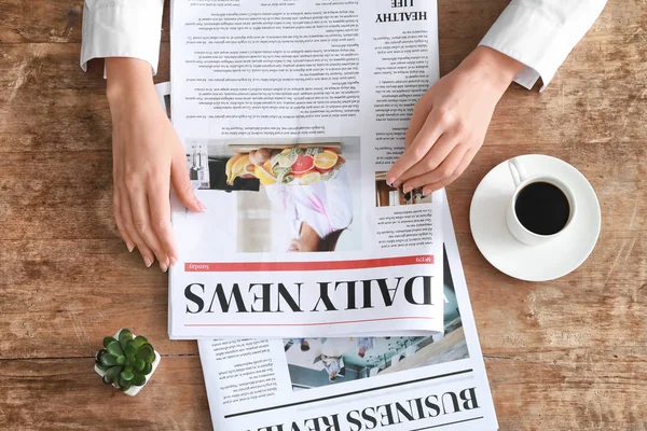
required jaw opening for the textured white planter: 6.6 cm
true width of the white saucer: 14.9 cm
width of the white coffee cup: 7.4 cm
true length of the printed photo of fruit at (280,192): 20.0 cm
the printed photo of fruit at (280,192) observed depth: 109.5 cm
